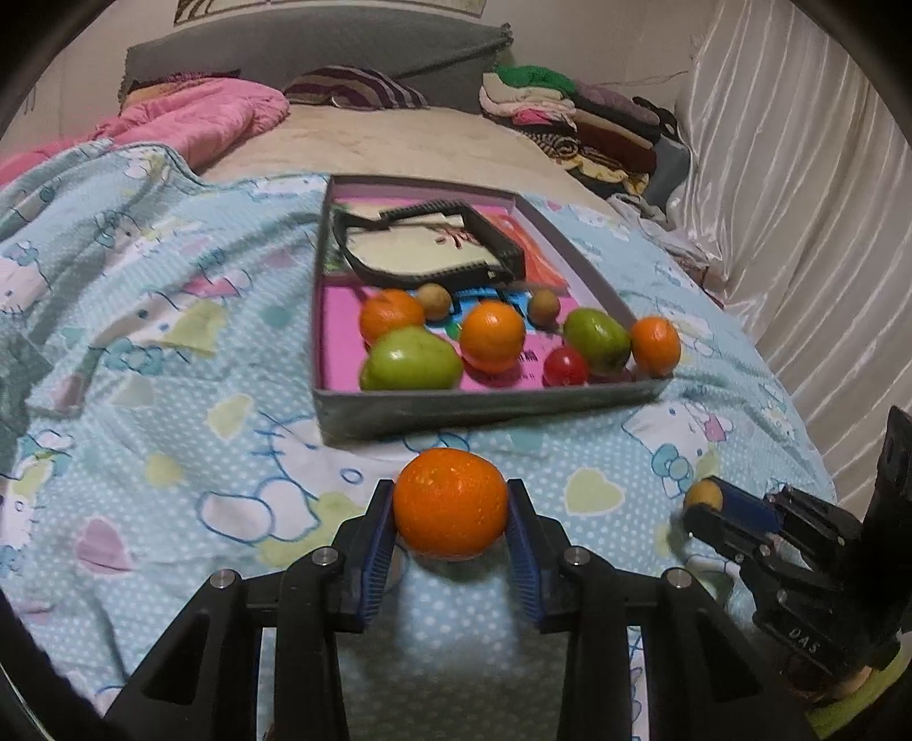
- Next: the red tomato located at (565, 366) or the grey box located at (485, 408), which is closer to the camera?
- the grey box
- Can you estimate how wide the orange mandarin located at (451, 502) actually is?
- approx. 36mm
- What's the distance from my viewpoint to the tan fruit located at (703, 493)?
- approx. 145mm
